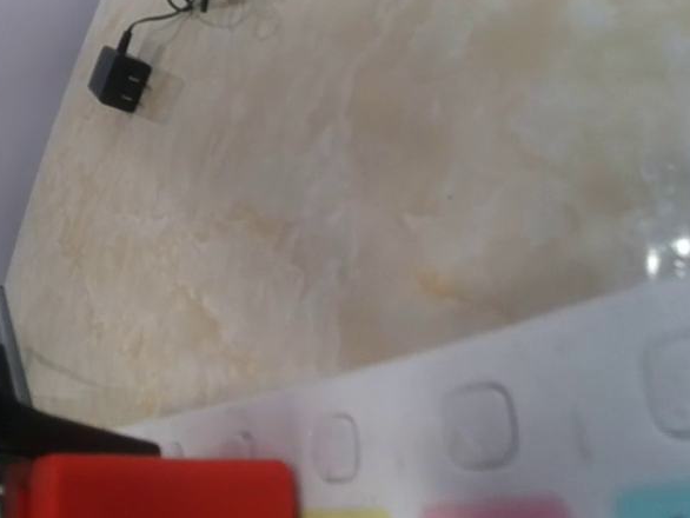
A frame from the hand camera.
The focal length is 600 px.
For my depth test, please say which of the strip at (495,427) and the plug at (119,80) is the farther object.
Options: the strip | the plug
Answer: the plug
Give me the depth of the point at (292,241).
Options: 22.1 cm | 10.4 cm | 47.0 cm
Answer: 22.1 cm
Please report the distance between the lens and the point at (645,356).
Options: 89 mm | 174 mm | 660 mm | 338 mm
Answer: 89 mm
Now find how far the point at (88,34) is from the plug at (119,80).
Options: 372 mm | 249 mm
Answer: 249 mm
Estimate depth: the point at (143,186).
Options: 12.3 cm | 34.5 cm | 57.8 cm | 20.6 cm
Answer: 34.5 cm
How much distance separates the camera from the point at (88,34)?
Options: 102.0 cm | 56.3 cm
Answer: 56.3 cm
